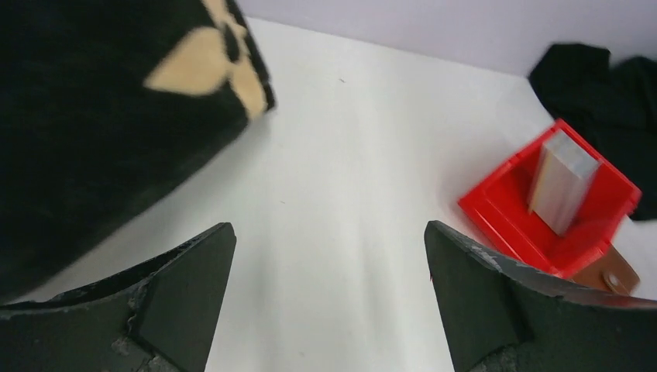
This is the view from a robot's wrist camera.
<question>Let me know the depth of the point at (x=318, y=265).</question>
<answer>about 0.304 metres</answer>
<question>Is it the point at (x=579, y=272) or the point at (x=429, y=71) that's closer to the camera?</question>
<answer>the point at (x=579, y=272)</answer>
<question>How far away does the point at (x=242, y=319) sit from the point where this was shot?</question>
<answer>about 0.262 metres</answer>
<question>Determine whether the point at (x=469, y=25) is positioned farther from the camera than the point at (x=538, y=143). (yes/no)</question>
<answer>yes</answer>
<question>Need depth of the point at (x=247, y=100) from the camera.</question>
<answer>about 0.268 metres</answer>
